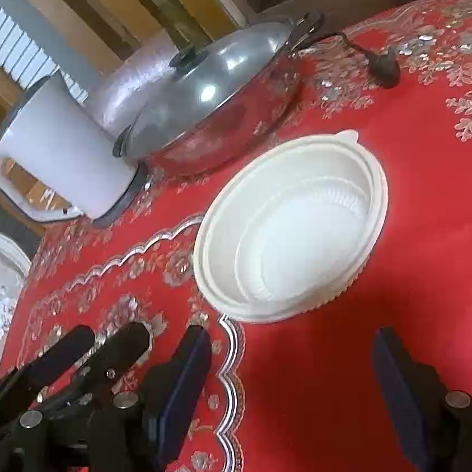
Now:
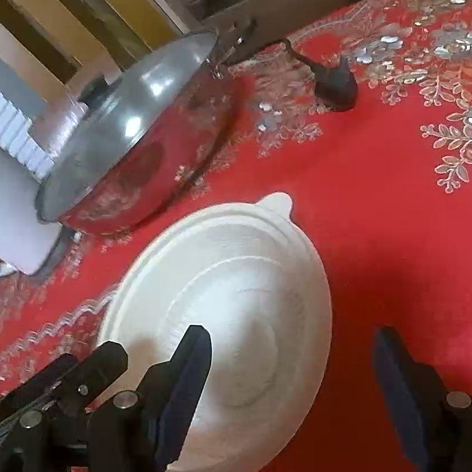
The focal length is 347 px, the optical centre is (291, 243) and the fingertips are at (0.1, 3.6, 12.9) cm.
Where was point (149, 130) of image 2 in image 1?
[237, 93]
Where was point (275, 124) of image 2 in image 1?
[335, 95]
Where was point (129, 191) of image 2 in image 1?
[213, 139]
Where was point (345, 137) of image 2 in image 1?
[391, 106]
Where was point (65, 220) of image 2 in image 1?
[150, 160]
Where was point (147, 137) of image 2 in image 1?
[234, 98]
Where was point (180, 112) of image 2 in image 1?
[262, 82]
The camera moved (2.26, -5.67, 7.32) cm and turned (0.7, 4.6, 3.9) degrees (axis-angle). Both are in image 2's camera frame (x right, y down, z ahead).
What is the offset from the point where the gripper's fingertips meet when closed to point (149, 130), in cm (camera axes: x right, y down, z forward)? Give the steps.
Same point in image 1: (237, 93)
Lens distortion: too large to triangulate
Depth by eye ≈ 22.1 cm
Right of the camera ≈ -10.0 cm
Down from the camera ≈ -8.0 cm
Offset = (right, down, depth) - fingertips = (-10.0, -8.0, 22.1) - (0.1, 3.6, 12.9) = (-10.1, -11.6, 9.2) cm
Would the fingertips close on that exact spot? no
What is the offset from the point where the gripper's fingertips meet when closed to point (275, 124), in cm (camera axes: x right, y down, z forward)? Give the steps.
Same point in image 1: (335, 95)
Lens distortion: too large to triangulate
Depth by eye ≈ 28.5 cm
Right of the camera ≈ -1.4 cm
Down from the camera ≈ -10.3 cm
Offset = (right, down, depth) - fingertips = (-1.4, -10.3, 28.5) - (0.1, 3.6, 12.9) = (-1.5, -13.9, 15.6) cm
Would the fingertips close on that exact spot? no
